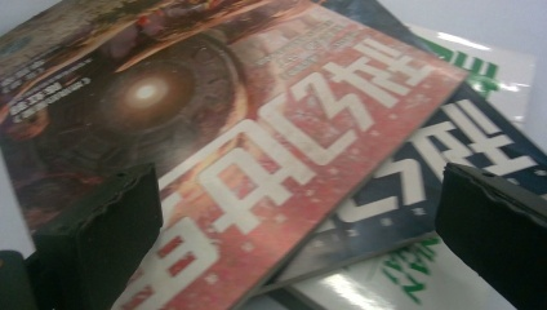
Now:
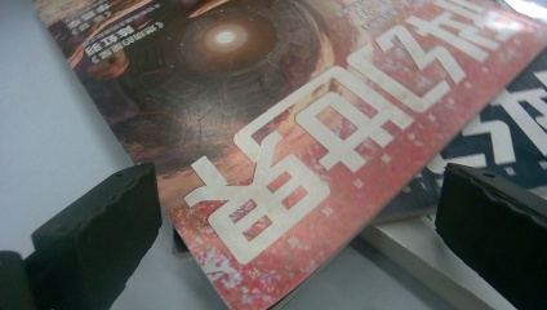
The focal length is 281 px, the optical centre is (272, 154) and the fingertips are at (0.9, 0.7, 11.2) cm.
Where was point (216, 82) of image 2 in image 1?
[128, 140]
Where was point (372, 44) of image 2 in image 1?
[286, 94]
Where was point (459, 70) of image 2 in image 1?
[368, 117]
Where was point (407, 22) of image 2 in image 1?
[324, 69]
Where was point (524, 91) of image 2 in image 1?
[435, 125]
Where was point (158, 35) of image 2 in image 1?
[82, 91]
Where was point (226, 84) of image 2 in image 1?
[137, 142]
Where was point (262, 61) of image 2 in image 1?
[176, 116]
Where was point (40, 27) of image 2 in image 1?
out of view
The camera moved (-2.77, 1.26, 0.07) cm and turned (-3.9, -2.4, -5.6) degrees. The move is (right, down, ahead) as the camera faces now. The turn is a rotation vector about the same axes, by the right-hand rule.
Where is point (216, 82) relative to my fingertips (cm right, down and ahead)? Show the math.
Same point in image 1: (128, 140)
Lens distortion: small
Corrected for the turn = (128, 140) rotated by (3.9, 2.4, 5.6) degrees = (144, 108)
Disparity in x = 144 - 216 = -72 px
Pixels from centre = 144 - 272 = -128 px
Depth = (focal length * move right - pixels from centre * move ahead) / disparity = (281 * (-2.77) - (-128) * 0.07) / (-72) = (-778.37 - (-8.96)) / (-72) = -769.41 / (-72) = 10.7 cm
Right of the camera = (x - centre x) * depth / focal length = (216 - 272) * 10.7 / 281 = -2.1 cm
Down from the camera = (y - centre y) * depth / focal length = (82 - 154) * 10.7 / 281 = -2.7 cm
From the fingertips = (right, down, depth) - fingertips = (-2.1, -2.7, 10.7) - (0.9, 0.7, 11.2) = (-3.0, -3.4, -0.5) cm
Would the fingertips close on that exact spot? no
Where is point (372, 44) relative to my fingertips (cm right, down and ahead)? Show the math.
Same point in image 1: (286, 94)
Lens distortion: small
Corrected for the turn = (286, 94) rotated by (3.9, 2.4, 5.6) degrees = (305, 76)
Disparity in x = 305 - 372 = -67 px
Pixels from centre = 305 - 272 = 33 px
Depth = (focal length * move right - pixels from centre * move ahead) / disparity = (281 * (-2.77) - 33 * 0.07) / (-67) = (-778.37 - 2.31) / (-67) = -780.68 / (-67) = 11.7 cm
Right of the camera = (x - centre x) * depth / focal length = (372 - 272) * 11.7 / 281 = 4.2 cm
Down from the camera = (y - centre y) * depth / focal length = (44 - 154) * 11.7 / 281 = -4.6 cm
From the fingertips = (right, down, depth) - fingertips = (4.2, -4.6, 11.7) - (0.9, 0.7, 11.2) = (3.3, -5.3, 0.5) cm
Would the fingertips close on that exact spot? no
